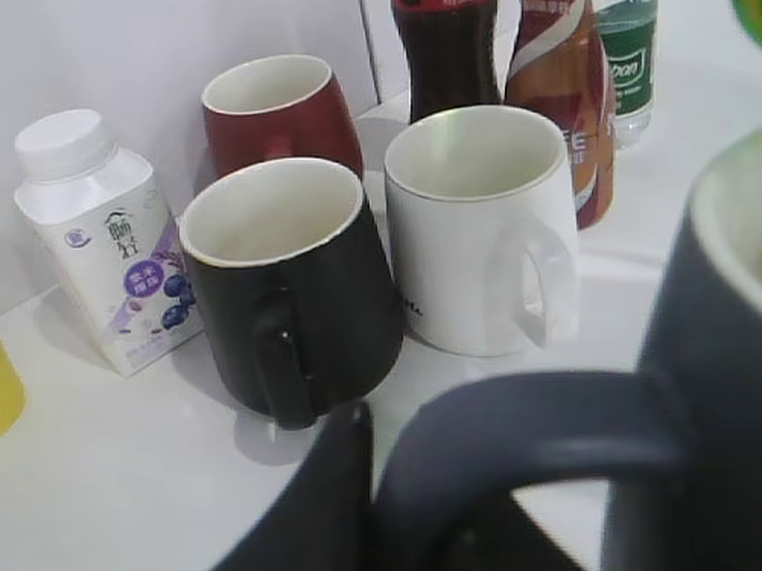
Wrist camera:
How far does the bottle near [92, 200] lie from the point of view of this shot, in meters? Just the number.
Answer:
0.341
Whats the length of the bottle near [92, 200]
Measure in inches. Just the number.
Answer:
5.0
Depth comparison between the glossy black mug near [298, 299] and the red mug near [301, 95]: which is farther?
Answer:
red mug
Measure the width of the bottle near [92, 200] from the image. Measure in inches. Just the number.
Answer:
2.3
